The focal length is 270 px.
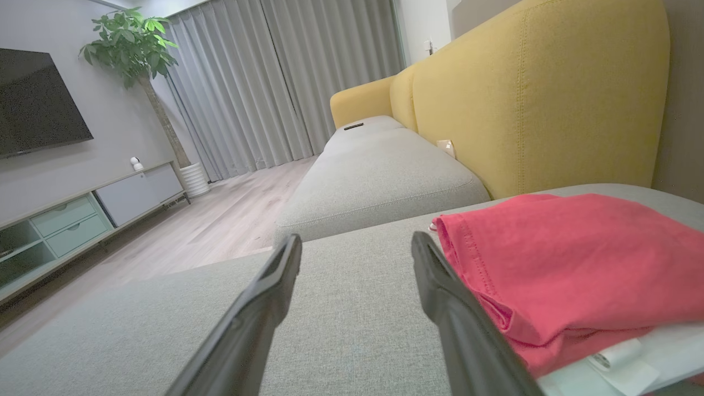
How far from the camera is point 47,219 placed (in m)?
1.624

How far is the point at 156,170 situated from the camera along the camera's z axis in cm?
263.1

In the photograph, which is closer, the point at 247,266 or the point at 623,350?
the point at 623,350

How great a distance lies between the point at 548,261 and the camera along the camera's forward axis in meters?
0.186

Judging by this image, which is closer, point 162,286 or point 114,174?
point 162,286

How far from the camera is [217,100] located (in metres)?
3.739

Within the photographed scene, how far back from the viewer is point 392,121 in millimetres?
2042

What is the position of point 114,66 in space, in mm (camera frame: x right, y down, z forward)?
(-2459, -1361, 2840)

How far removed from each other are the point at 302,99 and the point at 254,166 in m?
1.188

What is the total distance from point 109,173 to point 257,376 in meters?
3.358

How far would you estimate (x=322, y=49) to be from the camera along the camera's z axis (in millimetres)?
3503

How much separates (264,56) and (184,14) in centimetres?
107.4

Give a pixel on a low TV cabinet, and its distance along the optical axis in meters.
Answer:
(81, 214), 1.841 meters

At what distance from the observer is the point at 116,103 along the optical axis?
9.261 ft

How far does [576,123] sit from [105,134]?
3.512 metres

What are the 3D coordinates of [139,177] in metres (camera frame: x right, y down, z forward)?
(-1.894, -0.184, 2.414)

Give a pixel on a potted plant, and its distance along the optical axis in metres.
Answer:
[136, 48], 2.797 metres

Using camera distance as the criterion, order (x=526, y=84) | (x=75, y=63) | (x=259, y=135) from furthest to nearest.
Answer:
1. (x=259, y=135)
2. (x=75, y=63)
3. (x=526, y=84)

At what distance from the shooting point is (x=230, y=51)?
11.633 ft
